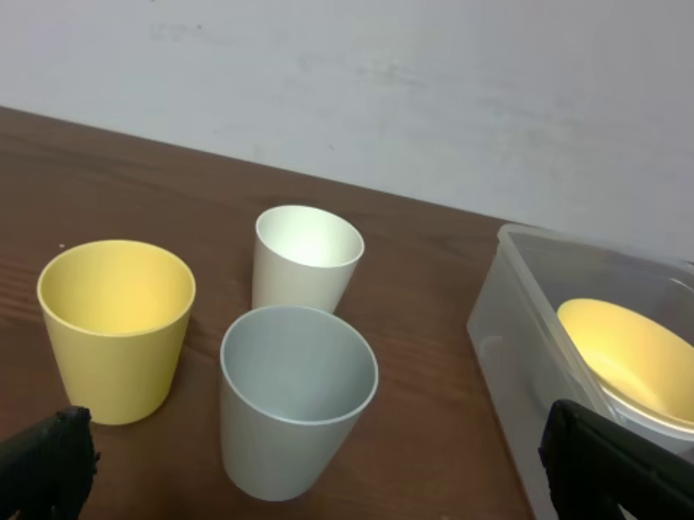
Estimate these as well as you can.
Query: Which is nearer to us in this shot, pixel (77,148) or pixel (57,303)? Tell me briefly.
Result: Looks like pixel (57,303).
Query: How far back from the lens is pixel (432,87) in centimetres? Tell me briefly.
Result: Looks like 54.2 cm.
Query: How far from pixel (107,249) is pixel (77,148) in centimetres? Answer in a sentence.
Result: I get 32.6 cm.
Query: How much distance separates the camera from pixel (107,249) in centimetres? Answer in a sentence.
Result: Its depth is about 25.1 cm.
